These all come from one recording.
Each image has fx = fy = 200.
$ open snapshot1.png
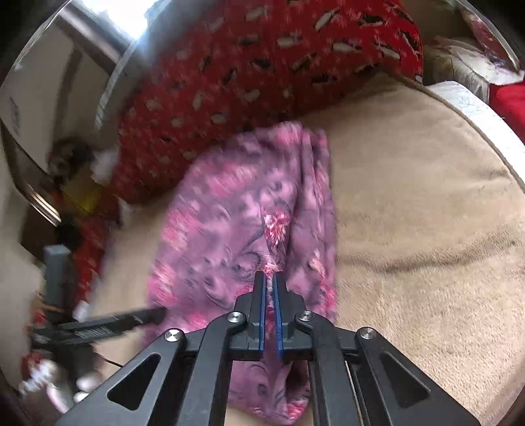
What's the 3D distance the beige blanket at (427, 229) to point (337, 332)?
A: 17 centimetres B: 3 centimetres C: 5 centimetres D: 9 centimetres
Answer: D
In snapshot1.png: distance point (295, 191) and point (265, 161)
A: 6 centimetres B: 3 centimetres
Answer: A
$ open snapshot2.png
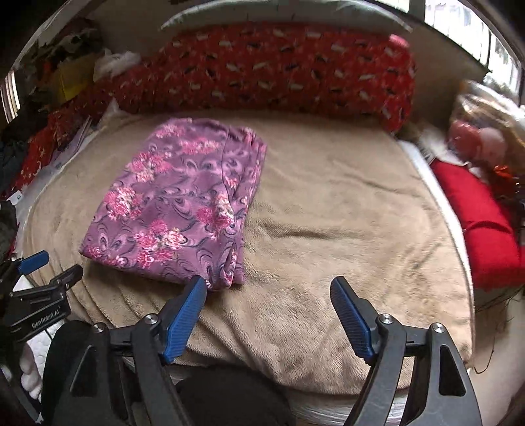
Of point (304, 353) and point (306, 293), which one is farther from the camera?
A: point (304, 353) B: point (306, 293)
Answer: B
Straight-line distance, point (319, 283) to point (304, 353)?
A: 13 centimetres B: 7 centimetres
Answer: B
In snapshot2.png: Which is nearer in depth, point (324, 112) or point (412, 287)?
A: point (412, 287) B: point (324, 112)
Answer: A
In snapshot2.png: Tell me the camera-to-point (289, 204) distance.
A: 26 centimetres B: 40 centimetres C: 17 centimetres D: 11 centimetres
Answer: A
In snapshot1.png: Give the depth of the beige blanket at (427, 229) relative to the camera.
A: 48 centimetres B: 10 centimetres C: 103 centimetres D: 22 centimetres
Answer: B
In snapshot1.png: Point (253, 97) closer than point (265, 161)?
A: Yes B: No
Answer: B
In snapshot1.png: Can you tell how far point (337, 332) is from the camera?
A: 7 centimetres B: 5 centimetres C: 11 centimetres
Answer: A
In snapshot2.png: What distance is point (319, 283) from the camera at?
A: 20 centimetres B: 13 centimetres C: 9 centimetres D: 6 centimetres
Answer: A
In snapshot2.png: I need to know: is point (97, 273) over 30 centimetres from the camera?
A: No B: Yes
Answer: A
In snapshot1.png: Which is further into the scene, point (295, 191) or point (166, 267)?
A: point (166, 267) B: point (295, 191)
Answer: A
